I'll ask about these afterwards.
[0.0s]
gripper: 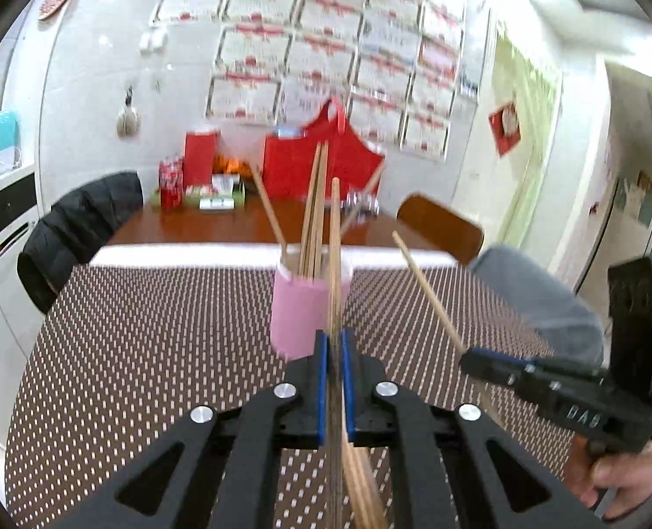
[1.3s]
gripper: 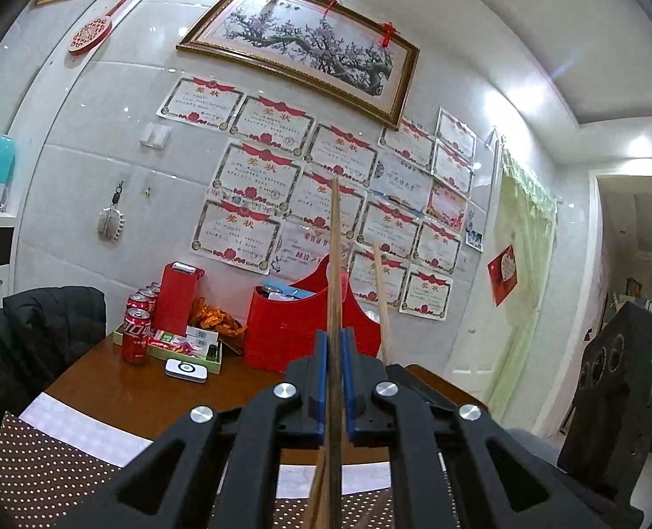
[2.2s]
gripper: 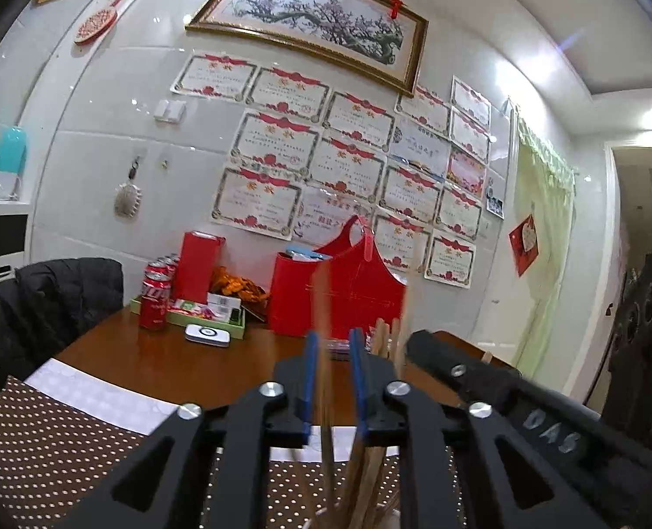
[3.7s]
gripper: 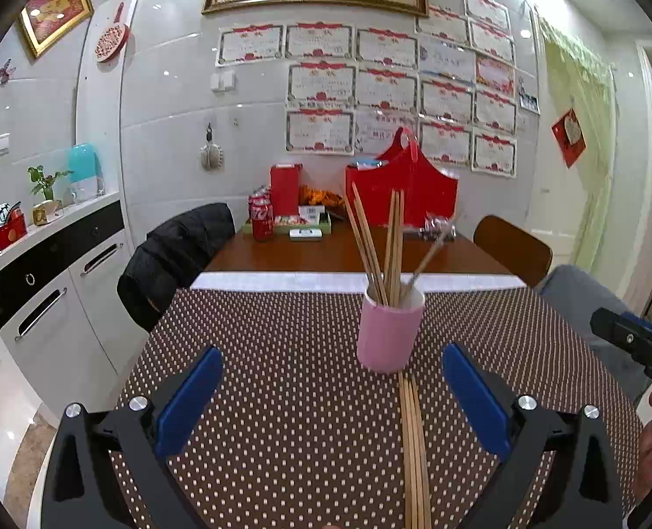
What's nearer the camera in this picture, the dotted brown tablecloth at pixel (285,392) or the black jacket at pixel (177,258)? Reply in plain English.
Comparing the dotted brown tablecloth at pixel (285,392) and the black jacket at pixel (177,258), the smaller distance from the camera belongs to the dotted brown tablecloth.
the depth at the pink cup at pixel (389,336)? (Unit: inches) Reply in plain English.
In this image, the depth of the pink cup at pixel (389,336) is roughly 12.5 inches.
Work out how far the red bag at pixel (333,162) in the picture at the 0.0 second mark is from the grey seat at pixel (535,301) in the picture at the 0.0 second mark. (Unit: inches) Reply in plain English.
The Euclidean distance from the red bag at pixel (333,162) in the picture at the 0.0 second mark to the grey seat at pixel (535,301) in the picture at the 0.0 second mark measures 28.8 inches.
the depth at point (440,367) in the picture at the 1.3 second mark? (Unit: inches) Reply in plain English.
The distance between the camera and point (440,367) in the picture at the 1.3 second mark comes out to 47.6 inches.
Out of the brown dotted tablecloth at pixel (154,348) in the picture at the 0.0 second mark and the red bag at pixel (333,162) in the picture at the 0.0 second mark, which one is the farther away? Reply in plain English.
Between the brown dotted tablecloth at pixel (154,348) in the picture at the 0.0 second mark and the red bag at pixel (333,162) in the picture at the 0.0 second mark, the greater distance from the camera belongs to the red bag.
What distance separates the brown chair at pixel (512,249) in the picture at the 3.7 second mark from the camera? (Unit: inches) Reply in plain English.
Measured from the camera, the brown chair at pixel (512,249) in the picture at the 3.7 second mark is 32.5 inches away.
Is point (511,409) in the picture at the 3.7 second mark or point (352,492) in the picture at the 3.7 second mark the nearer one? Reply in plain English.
Depth-wise, of point (511,409) in the picture at the 3.7 second mark and point (352,492) in the picture at the 3.7 second mark, the nearer is point (511,409) in the picture at the 3.7 second mark.
